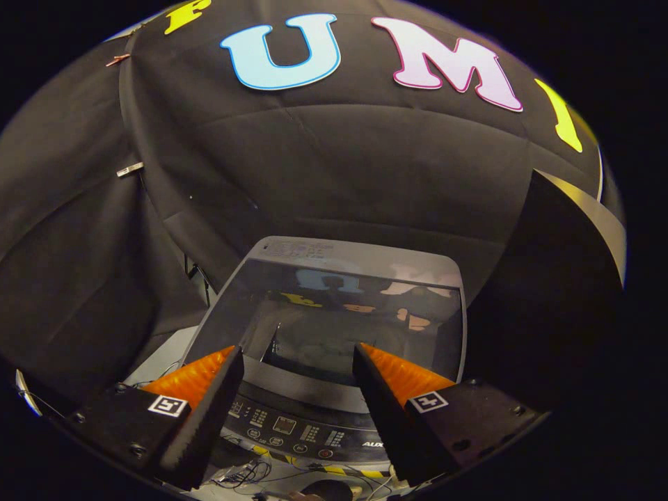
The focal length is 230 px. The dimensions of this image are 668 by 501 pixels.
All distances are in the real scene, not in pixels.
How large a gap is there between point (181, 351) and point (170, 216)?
0.844 m

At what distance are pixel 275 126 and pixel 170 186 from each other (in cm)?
48.2

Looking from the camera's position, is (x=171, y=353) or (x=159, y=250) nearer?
(x=159, y=250)

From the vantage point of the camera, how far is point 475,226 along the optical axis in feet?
1.838

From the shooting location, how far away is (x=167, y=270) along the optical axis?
850 millimetres

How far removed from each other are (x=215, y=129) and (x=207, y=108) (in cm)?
8.6

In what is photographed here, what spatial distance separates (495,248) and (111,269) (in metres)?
1.349

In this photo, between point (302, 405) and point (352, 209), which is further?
point (352, 209)

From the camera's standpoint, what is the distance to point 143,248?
2.289 ft

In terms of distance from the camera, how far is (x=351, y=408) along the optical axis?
18.3 cm

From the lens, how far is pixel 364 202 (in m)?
0.595

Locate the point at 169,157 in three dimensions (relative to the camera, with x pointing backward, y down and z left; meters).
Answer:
(-0.572, -0.383, 0.546)

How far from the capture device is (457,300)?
0.920ft

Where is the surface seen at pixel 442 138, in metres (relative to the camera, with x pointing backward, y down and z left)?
(-0.431, -0.298, -0.266)

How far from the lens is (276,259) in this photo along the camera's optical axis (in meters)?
0.349

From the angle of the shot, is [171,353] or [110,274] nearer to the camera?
[110,274]

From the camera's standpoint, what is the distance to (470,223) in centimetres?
55.8
